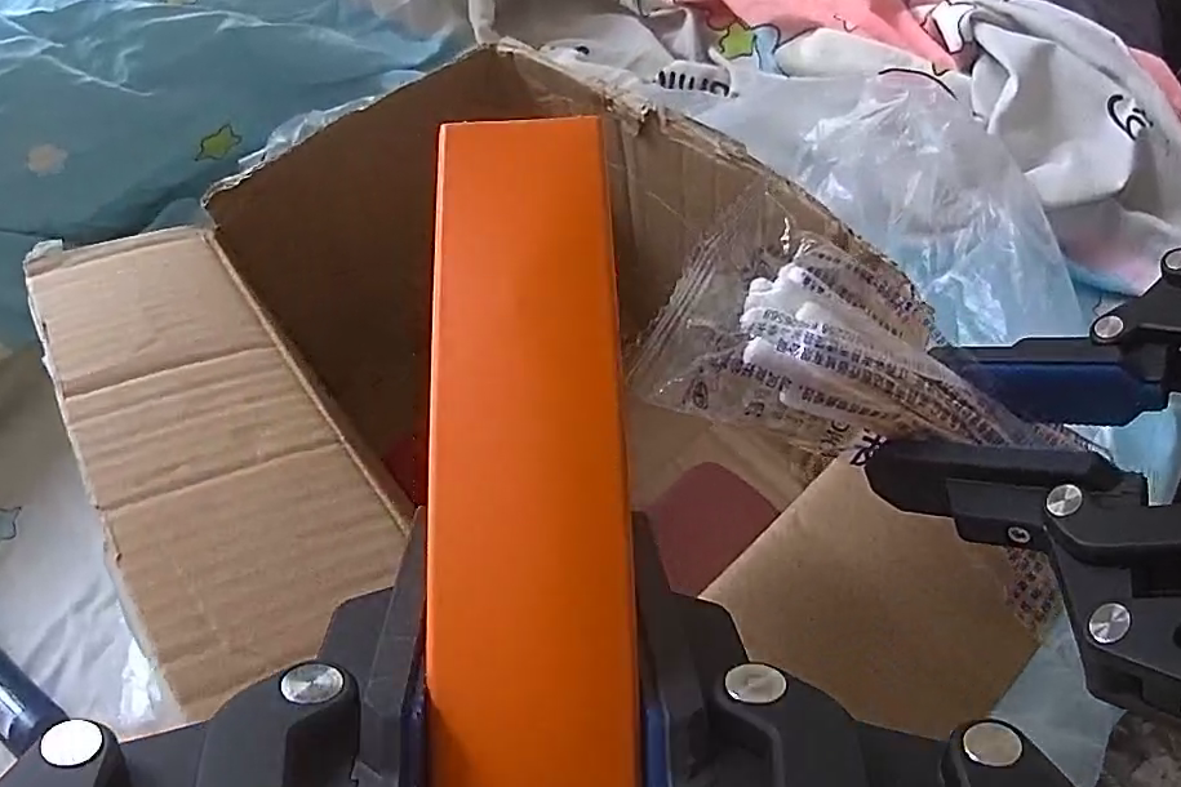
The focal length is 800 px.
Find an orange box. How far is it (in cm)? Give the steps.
Position in the image: (532, 577)
Endpoints: (429, 511), (628, 506)
Apparent span = √((628 − 429)² + (511 − 506)²) = 199 px
Physical span ≈ 2.2 cm
Depth = focal length × physical span ÷ apparent span = 800 × 2.2 ÷ 199 = 8.8 cm
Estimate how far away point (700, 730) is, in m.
0.073
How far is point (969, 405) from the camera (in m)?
0.152
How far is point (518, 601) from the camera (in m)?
0.082
